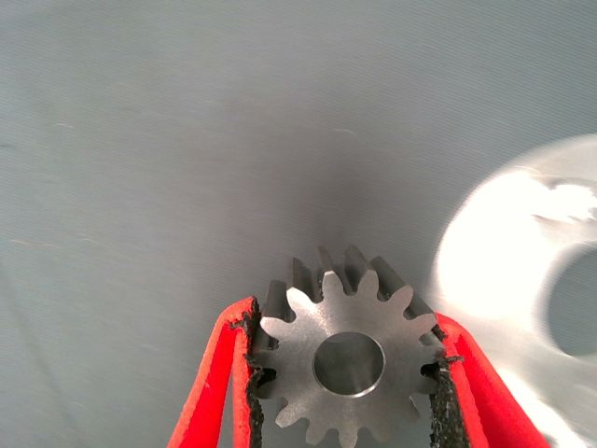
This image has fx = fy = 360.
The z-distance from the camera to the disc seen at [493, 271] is 14.8 cm.
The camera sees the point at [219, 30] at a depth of 13.5 cm.
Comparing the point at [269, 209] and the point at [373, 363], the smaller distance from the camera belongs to the point at [373, 363].
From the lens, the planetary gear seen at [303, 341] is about 7.6 cm away.
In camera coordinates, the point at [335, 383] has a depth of 7.9 cm.
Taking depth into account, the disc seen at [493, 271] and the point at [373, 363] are 9.3 cm apart.
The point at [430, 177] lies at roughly 14.7 cm from the camera.
